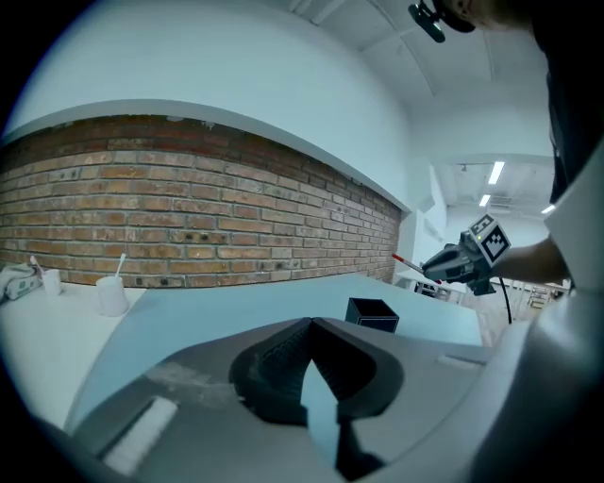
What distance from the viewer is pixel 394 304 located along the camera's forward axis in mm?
511

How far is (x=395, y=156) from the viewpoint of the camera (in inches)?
39.76

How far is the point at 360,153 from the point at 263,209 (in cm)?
64.7

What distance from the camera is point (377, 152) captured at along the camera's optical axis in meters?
0.834

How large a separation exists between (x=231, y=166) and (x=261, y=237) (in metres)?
0.324

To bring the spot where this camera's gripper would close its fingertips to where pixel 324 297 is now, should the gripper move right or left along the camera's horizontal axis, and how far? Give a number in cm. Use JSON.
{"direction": "right", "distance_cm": 7.3}

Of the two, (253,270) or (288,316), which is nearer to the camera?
(288,316)

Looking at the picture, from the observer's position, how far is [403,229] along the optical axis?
140.7cm

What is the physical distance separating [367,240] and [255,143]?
98.8 cm

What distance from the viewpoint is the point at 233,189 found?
0.518 metres

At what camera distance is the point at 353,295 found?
1.941 feet

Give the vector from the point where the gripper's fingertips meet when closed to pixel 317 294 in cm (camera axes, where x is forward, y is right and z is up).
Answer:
(46.7, 4.8, -16.1)

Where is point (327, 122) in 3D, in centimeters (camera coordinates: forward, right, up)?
(57.0, 11.6, 59.9)

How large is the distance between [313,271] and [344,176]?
63.1cm

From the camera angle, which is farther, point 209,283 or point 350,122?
point 350,122

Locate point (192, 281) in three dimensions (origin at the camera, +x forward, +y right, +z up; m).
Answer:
(0.466, -0.436, -0.148)

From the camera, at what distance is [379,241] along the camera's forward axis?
119.6cm

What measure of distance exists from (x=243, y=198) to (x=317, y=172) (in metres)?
0.430

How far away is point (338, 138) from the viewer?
0.617 metres

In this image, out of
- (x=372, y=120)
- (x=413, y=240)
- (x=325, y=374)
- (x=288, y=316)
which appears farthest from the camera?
(x=413, y=240)

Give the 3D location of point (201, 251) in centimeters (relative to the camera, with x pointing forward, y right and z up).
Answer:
(47.8, -39.4, -2.9)

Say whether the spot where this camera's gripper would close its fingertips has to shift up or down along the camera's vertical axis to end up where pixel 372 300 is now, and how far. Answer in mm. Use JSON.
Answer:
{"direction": "down", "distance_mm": 80}

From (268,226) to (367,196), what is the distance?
0.812 metres

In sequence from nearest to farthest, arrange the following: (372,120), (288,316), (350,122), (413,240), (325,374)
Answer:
1. (325,374)
2. (288,316)
3. (350,122)
4. (372,120)
5. (413,240)

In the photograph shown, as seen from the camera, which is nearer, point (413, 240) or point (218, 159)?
point (218, 159)

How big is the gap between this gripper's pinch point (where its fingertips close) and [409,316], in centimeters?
52.0

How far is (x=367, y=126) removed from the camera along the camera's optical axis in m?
0.749
